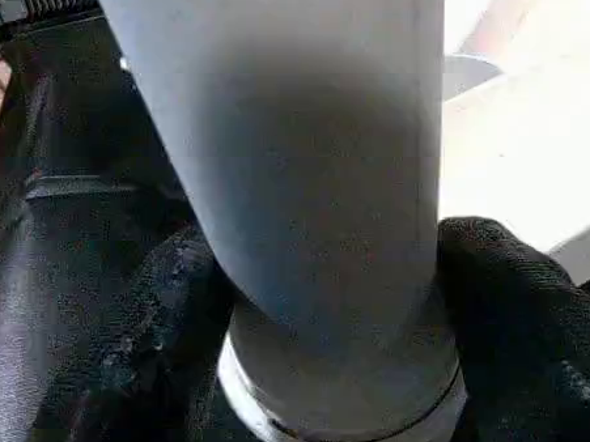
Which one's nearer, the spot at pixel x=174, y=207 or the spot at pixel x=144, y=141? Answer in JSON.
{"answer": "spot at pixel x=174, y=207"}
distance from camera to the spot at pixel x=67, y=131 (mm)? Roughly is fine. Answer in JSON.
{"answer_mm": 260}
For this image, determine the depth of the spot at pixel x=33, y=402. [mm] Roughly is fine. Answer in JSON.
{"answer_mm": 167}
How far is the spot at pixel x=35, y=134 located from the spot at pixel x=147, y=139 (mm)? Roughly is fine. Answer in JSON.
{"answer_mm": 64}
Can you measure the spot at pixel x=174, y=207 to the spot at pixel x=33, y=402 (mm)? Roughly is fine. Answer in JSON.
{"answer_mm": 86}
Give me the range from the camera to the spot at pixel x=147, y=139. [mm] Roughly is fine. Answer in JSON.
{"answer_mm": 247}
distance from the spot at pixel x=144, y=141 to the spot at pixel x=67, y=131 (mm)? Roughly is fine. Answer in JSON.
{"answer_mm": 46}
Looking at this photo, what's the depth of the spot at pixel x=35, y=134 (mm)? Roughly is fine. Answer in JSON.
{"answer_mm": 263}
